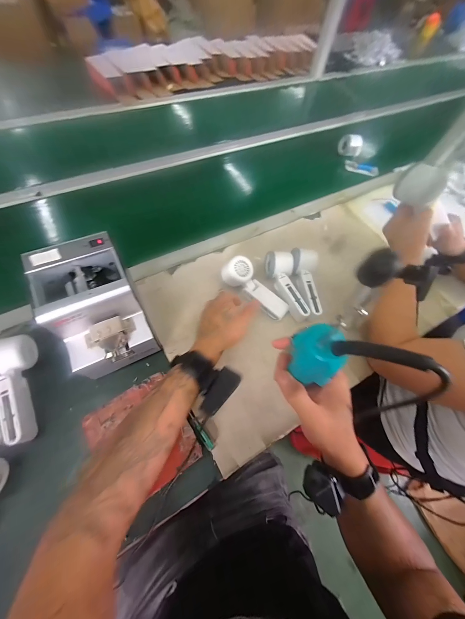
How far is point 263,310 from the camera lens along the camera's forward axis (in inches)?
18.71

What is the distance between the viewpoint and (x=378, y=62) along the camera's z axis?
3.856 ft

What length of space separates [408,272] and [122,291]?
50.4 cm

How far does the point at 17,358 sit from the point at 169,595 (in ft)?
1.47

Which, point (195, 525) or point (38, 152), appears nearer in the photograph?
point (195, 525)

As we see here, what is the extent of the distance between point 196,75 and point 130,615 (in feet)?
4.97

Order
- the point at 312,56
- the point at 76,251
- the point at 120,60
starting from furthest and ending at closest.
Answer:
the point at 312,56 > the point at 120,60 > the point at 76,251

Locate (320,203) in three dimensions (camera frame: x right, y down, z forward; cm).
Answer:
(24.7, -29.6, 64.8)

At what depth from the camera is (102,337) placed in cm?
34.3

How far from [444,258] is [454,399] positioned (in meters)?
0.35

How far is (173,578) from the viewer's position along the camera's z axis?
0.38m

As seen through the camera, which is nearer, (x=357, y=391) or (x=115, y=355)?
(x=115, y=355)

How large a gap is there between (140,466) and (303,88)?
1596 millimetres

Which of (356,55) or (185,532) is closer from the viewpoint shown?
(185,532)

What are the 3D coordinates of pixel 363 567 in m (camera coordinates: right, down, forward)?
(0.181, 0.355, 0.318)

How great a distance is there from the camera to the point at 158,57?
33.21 inches

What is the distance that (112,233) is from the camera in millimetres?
838

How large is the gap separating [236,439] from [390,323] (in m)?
0.34

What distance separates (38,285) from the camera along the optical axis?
0.33 metres

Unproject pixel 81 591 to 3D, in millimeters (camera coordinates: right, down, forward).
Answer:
(-118, 221, 182)

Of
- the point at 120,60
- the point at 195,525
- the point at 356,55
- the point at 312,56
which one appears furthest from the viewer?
the point at 356,55

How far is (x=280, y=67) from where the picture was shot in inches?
40.23

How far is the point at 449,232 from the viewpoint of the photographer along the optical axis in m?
0.44
